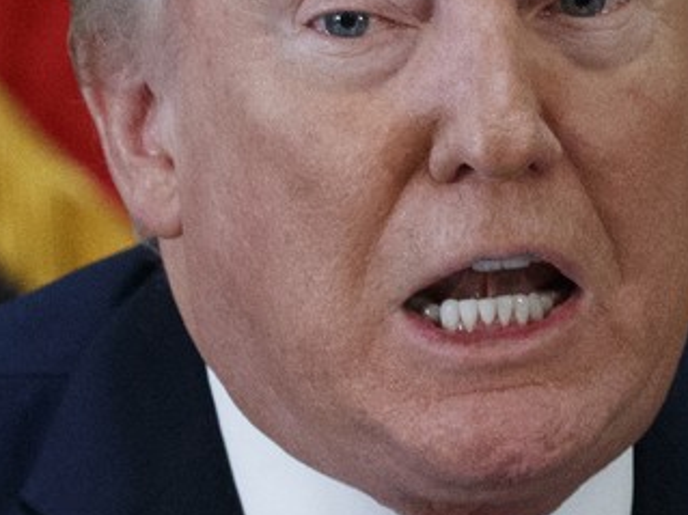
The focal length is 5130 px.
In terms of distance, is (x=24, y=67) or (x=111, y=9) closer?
(x=111, y=9)

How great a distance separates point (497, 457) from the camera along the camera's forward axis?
294 centimetres

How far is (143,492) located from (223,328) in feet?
0.86

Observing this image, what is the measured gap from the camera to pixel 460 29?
2.91m

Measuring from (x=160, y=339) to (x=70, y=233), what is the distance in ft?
6.24

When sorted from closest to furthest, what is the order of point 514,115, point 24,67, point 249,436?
point 514,115
point 249,436
point 24,67

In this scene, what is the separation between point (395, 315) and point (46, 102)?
265 cm

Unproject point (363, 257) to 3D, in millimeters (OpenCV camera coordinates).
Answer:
(11, 0, 2956)

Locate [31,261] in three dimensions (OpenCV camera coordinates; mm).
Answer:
(-336, 5, 5514)

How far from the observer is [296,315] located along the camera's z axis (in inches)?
119

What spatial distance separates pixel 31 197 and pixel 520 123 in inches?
107

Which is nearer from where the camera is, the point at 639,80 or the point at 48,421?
the point at 639,80

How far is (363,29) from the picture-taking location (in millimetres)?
2961

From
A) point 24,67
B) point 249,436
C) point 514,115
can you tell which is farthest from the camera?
point 24,67

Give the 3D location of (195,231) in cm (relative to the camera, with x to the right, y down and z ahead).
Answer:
(-9, -2, 317)

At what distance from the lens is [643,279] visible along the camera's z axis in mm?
3028

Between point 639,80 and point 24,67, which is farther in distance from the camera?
point 24,67

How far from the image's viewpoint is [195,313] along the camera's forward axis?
10.7 ft

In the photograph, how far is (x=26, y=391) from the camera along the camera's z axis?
3616 mm

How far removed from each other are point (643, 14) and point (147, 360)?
2.18 ft

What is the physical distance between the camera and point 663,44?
3.05 meters

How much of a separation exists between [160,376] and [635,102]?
650 millimetres

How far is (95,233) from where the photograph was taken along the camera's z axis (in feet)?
18.1
